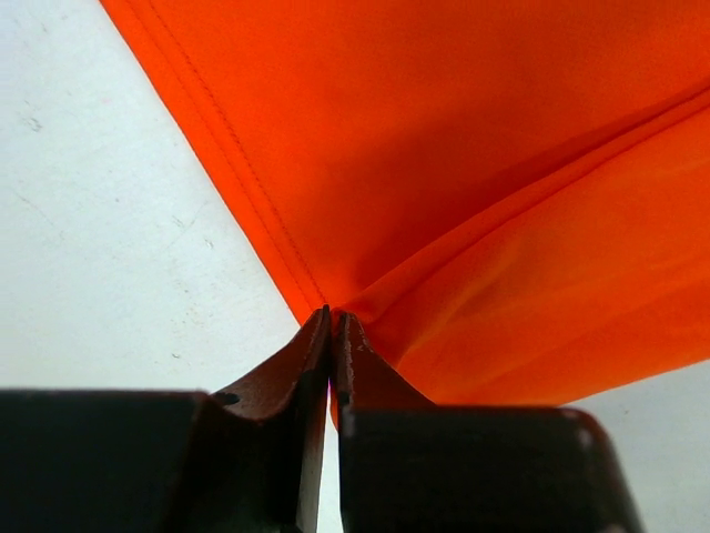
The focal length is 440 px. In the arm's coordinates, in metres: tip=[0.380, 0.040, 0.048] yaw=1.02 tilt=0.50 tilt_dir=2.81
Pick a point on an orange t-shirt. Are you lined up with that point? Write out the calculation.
Orange t-shirt: pixel (477, 174)
Spot straight below the gripper: (350, 278)
Offset right in the picture: about 0.048 m
Offset up in the picture: about 0.045 m
Picture right, in the arm's axes = (cos(yaw), sin(yaw)) = (cos(1.02), sin(1.02)) = (0.523, 0.852)
Picture up, in the arm's axes = (-sin(yaw), cos(yaw)) = (-0.852, 0.523)
Move = offset right * picture right + offset up * picture up = 0.048 * (0.523, 0.852) + 0.045 * (-0.852, 0.523) = (-0.013, 0.064) m
Target = tip + move = (0.380, 0.040) + (-0.013, 0.064) = (0.367, 0.104) m
Distance to move = sqrt((-0.013)^2 + 0.064^2) = 0.065 m
Lined up (within 0.02 m)? 0.065 >= 0.02, so no
